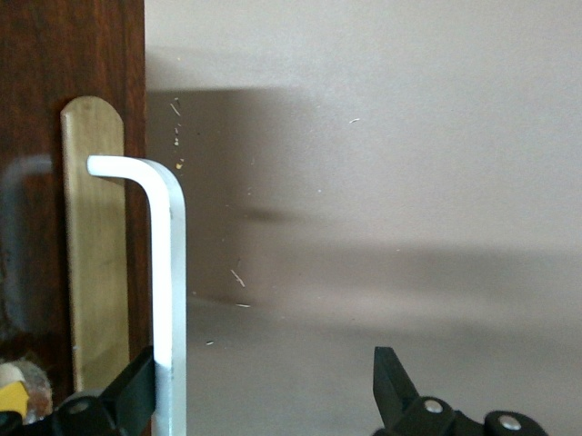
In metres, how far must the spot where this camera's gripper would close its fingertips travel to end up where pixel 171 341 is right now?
0.05

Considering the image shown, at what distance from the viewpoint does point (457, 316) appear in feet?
0.82

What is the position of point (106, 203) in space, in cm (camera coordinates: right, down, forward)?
(-7.7, -0.7, 14.4)

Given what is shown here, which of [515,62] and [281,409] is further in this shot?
[281,409]

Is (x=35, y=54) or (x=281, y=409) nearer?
(x=35, y=54)

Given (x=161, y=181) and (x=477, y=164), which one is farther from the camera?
(x=477, y=164)

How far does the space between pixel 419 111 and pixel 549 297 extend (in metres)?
0.15

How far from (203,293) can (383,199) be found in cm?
16.4

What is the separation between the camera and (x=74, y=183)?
0.13m

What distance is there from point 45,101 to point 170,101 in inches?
6.32

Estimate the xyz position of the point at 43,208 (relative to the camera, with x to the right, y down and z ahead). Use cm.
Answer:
(-9.0, -0.5, 12.5)

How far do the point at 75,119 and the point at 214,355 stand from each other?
0.745 ft

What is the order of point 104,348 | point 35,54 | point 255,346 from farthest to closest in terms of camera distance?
point 255,346 → point 104,348 → point 35,54

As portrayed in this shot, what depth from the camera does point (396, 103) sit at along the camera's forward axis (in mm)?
241

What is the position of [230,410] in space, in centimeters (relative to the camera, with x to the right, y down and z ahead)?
(-5.5, 16.3, 30.2)

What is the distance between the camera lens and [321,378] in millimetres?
280

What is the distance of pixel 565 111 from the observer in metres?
0.22

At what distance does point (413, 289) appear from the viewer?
256 millimetres

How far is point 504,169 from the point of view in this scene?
0.23 meters

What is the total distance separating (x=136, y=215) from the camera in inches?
6.45

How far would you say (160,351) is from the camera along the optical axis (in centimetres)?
13.3

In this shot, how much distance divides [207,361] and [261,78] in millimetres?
235

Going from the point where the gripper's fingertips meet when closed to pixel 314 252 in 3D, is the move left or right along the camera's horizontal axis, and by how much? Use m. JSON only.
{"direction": "right", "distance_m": 0.026}

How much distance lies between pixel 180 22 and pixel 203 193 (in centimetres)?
13.2

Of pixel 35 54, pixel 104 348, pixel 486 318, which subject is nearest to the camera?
pixel 35 54

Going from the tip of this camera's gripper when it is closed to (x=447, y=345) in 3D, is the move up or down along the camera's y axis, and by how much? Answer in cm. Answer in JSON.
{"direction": "down", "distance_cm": 2.8}

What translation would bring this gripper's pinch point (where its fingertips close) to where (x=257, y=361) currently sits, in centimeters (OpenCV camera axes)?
(-1.9, 5.3, 12.6)
